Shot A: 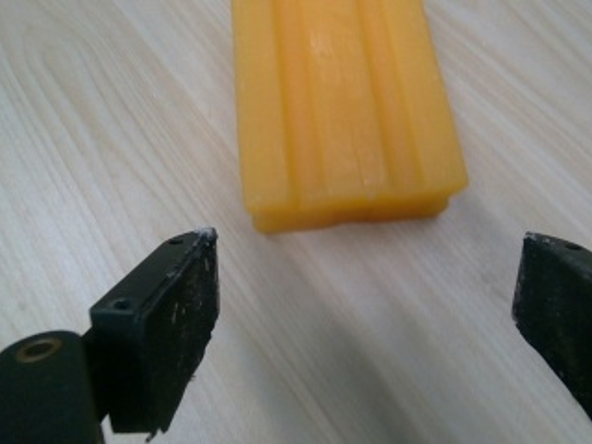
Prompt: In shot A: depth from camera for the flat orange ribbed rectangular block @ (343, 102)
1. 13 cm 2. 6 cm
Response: 1

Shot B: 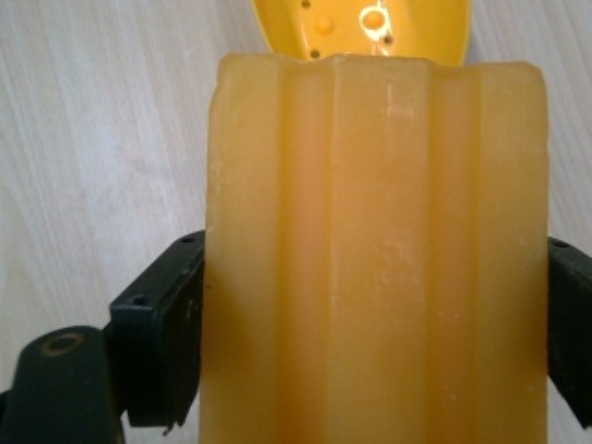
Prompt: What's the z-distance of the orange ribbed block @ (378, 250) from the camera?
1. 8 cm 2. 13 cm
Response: 1

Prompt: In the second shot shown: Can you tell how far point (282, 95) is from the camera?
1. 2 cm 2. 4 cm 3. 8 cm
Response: 3

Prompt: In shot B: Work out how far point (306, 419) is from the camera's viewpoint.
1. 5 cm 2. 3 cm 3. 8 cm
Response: 3

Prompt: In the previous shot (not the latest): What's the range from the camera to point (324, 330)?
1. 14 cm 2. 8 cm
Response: 1

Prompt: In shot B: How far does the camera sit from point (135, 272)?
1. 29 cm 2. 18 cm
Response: 2

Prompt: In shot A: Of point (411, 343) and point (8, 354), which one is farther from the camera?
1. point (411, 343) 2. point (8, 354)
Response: 1

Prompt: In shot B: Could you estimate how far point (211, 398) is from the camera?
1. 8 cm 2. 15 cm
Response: 1

